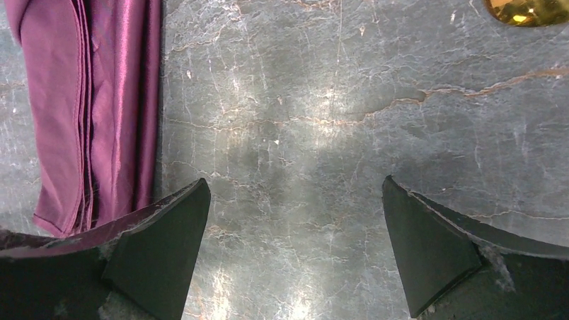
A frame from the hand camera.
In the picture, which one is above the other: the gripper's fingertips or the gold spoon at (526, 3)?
the gold spoon at (526, 3)
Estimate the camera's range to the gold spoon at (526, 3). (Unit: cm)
11.7 cm
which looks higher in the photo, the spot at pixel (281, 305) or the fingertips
the fingertips
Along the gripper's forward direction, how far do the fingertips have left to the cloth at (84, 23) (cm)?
15.1 cm
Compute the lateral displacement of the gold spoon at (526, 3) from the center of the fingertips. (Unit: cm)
right 8.9 cm
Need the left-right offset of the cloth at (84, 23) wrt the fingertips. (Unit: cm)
left 17.0 cm
